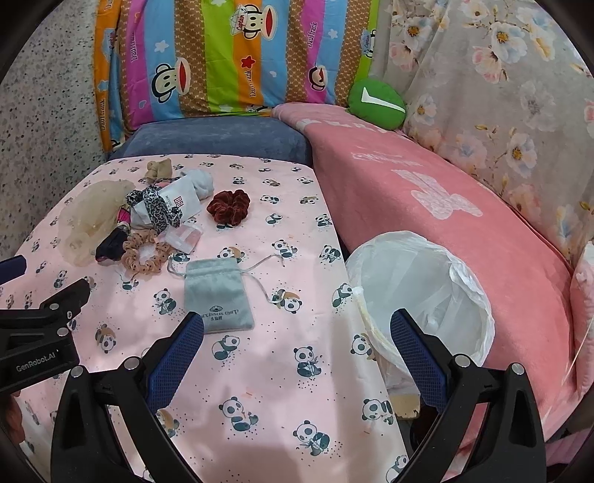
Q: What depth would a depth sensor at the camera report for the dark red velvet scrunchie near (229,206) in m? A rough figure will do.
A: ~0.35 m
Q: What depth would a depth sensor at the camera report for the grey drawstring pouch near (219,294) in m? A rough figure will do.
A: ~0.26 m
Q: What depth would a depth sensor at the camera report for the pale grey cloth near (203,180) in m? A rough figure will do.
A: ~0.38 m
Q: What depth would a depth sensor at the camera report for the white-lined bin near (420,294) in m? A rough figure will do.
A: ~0.42 m
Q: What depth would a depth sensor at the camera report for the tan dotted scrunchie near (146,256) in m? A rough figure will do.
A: ~0.27 m
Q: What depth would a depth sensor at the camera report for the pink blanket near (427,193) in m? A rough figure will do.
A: ~0.50 m
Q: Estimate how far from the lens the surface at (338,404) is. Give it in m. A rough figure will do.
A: ~0.18 m
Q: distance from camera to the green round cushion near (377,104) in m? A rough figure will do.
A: ~1.06 m
